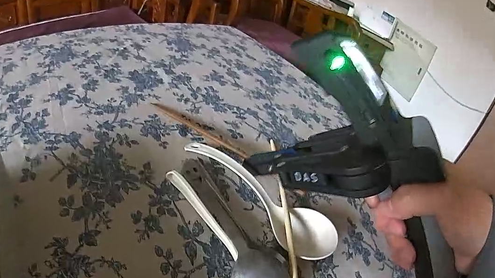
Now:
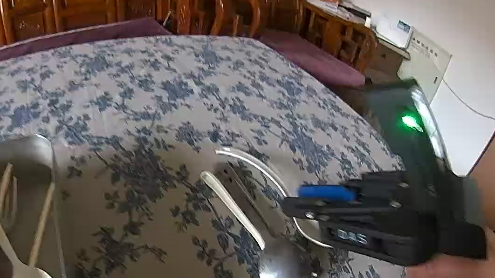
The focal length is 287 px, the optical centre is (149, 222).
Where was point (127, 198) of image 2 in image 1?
[84, 203]
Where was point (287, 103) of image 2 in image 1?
[265, 93]
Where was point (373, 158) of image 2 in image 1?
hidden
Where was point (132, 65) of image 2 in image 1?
[99, 55]
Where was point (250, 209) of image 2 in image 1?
[222, 212]
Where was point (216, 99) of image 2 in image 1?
[187, 89]
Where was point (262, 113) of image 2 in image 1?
[238, 103]
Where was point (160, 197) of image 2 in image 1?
[119, 201]
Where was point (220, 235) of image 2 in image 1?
[188, 244]
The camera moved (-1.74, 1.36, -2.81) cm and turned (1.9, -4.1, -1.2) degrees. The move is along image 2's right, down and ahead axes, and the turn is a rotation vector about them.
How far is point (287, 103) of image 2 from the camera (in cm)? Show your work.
Match in image 1: (265, 93)
Lens distortion: too large to triangulate
Estimated depth ≈ 40.6 cm
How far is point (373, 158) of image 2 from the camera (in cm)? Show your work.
Match in image 1: hidden, so can't triangulate
Estimated depth ≈ 33.9 cm
